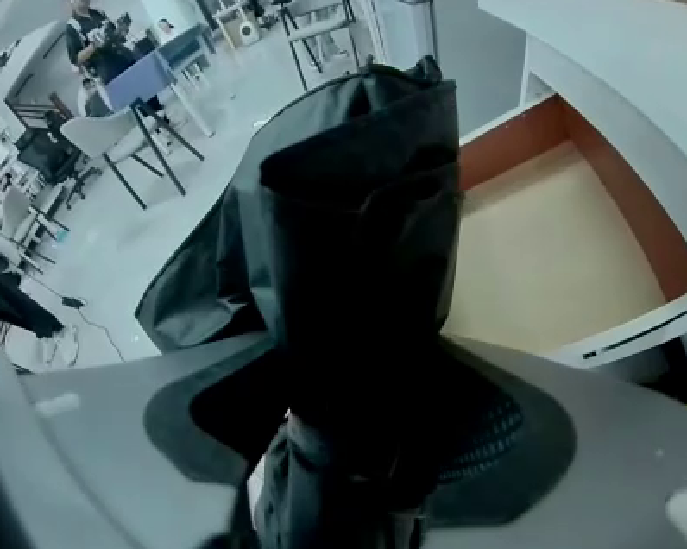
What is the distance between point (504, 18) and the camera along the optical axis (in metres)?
0.135

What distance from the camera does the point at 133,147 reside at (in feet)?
4.064

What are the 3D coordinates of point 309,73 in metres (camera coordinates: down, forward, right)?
(-1.737, 1.847, -0.330)

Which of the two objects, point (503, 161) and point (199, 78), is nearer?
point (503, 161)

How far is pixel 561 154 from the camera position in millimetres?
283

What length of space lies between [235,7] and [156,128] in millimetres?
4076

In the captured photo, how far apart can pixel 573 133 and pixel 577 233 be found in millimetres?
147

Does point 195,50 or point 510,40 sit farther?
point 195,50

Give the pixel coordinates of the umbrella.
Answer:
(363,278)

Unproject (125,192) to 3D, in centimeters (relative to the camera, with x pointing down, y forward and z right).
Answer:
(-62.1, 191.4, -198.7)

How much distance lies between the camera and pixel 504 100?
22.70 inches

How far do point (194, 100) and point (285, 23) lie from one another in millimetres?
1908

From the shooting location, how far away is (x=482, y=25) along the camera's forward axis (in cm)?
38.7

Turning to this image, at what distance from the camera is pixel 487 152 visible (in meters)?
0.320

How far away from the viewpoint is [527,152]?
31.0 cm

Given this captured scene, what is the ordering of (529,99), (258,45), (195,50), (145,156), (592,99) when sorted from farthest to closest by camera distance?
1. (258,45)
2. (145,156)
3. (195,50)
4. (529,99)
5. (592,99)

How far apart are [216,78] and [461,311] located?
400.2 cm

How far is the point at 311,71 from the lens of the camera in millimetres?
1861
